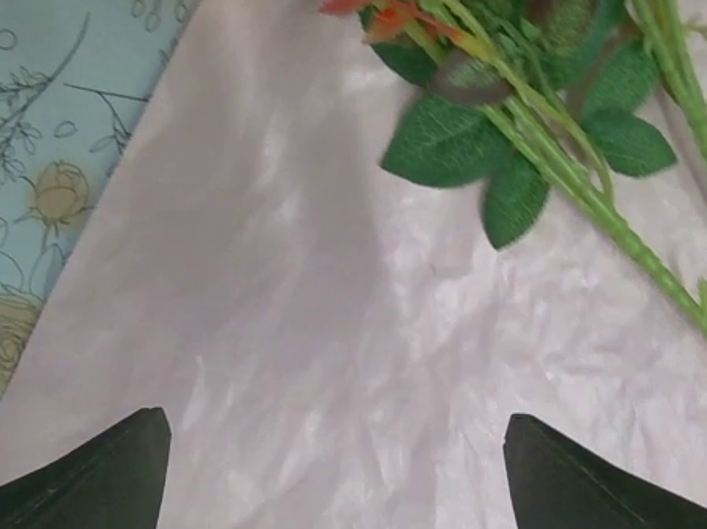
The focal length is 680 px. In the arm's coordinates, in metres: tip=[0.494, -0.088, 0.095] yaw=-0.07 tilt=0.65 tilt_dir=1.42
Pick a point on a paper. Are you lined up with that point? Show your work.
Paper: at (288, 301)
Where the gripper would land if lowered vertically: (328, 340)
Offset right in the picture ≈ -0.013 m
Offset up in the picture ≈ 0.014 m
Picture right, in the arm's axes = (cos(yaw), sin(yaw)) = (cos(-0.07), sin(-0.07)) = (0.998, -0.070)
Picture up, in the arm's axes = (-sin(yaw), cos(yaw)) = (0.070, 0.998)
Move = offset right · picture right + offset up · picture up = -0.013 · (0.998, -0.070) + 0.014 · (0.070, 0.998) = (-0.012, 0.015) m
New position = tip + move = (0.494, -0.088) + (-0.012, 0.015) = (0.482, -0.073) m
Distance to move = √((-0.012)² + 0.015²) = 0.019 m
Lined up (within 0.02 m)? 0.019 < 0.02, so yes
